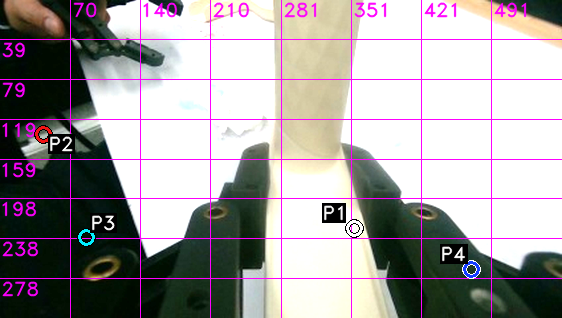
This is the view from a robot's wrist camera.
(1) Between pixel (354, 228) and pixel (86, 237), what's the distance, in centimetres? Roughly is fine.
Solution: Around 26 cm
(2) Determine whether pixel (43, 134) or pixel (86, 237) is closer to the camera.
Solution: Pixel (86, 237)
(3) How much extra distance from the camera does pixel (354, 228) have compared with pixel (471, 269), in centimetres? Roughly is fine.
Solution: Around 3 cm
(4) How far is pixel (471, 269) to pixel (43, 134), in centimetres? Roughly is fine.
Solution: Around 154 cm
